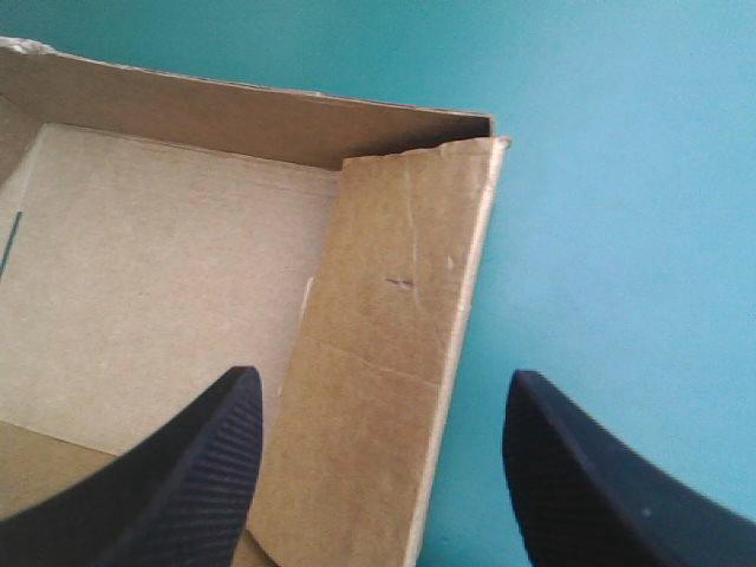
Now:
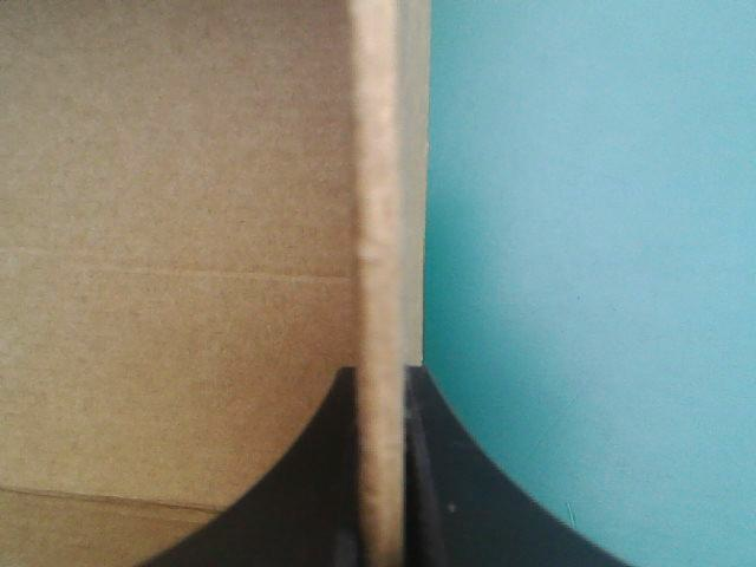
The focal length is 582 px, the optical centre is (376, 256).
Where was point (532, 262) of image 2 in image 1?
[533, 267]
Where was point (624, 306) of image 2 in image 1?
[611, 319]
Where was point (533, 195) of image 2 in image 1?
[544, 205]
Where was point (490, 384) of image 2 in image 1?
[477, 372]
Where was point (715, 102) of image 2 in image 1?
[727, 144]
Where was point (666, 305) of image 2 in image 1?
[650, 324]
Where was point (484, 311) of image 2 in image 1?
[482, 304]
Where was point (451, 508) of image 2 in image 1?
on the gripper
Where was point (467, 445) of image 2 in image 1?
on the gripper
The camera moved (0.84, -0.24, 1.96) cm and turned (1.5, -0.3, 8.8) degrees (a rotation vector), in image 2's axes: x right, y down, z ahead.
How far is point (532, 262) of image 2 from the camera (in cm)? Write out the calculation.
Same point in image 1: (533, 267)
Lens distortion: small
Corrected for the turn = (533, 267) rotated by (-1.5, 0.3, -8.8) degrees = (537, 258)
Shift in x = 537 - 532 = 5 px, too small to triangulate
Depth by eye ~ 28.0 cm
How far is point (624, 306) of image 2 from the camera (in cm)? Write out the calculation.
Same point in image 1: (611, 319)
Lens distortion: small
Corrected for the turn = (611, 319) rotated by (-1.5, 0.3, -8.8) degrees = (623, 297)
Shift in y = 297 - 306 = -9 px, too small to triangulate
Depth by eye ~ 26.9 cm
